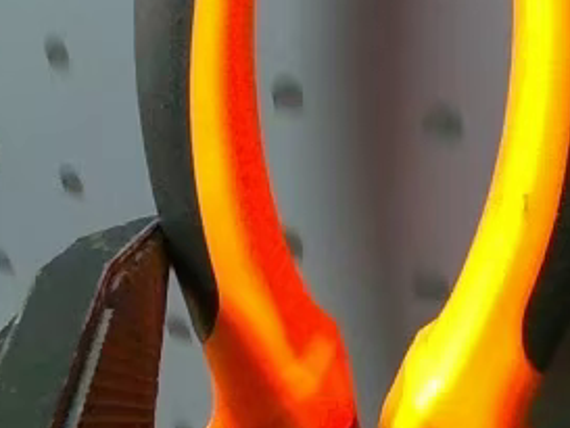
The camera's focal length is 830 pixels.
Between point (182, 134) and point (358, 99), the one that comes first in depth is point (182, 134).
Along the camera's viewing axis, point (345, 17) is 11 cm out.
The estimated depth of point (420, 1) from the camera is 10 cm.
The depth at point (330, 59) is 11 cm.
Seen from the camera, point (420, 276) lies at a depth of 12 cm.
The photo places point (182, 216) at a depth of 9 cm.
